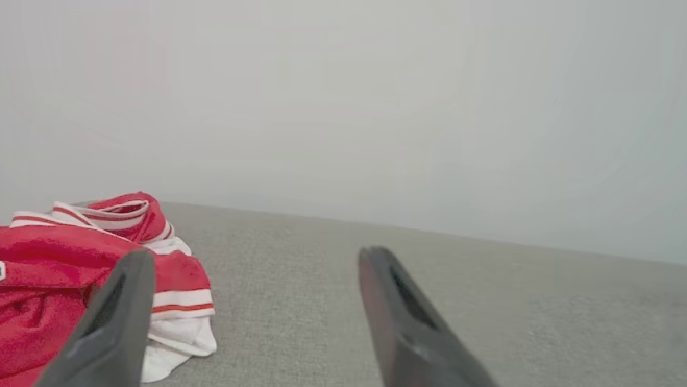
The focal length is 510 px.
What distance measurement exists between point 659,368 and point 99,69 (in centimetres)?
59.2

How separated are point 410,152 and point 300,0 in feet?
0.72

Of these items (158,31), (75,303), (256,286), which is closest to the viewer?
(75,303)

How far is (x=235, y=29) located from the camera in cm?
56.7

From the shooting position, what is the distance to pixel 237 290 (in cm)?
37.0

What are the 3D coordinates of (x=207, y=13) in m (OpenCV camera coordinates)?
(-0.151, -0.203, 0.558)

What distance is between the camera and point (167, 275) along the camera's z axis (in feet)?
0.96

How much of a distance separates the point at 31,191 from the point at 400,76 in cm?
50.2

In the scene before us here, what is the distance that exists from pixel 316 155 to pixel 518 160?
240mm

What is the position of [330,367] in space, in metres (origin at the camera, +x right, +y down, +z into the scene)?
(-0.008, 0.103, 0.308)

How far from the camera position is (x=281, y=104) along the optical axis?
1.988ft

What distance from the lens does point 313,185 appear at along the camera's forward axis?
25.57 inches

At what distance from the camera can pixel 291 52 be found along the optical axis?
581mm

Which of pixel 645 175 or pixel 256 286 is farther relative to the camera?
pixel 645 175

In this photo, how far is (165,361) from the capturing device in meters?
0.30

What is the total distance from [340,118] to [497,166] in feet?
0.65

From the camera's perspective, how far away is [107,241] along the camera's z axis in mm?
276

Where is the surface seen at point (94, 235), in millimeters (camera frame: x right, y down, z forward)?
(-141, 24, 275)

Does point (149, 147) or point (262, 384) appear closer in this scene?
point (262, 384)

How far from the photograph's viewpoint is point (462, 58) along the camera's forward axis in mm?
597

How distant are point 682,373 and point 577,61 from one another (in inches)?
15.00

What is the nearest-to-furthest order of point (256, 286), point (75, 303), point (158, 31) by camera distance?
point (75, 303) < point (256, 286) < point (158, 31)

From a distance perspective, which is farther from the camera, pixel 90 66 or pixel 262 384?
pixel 90 66
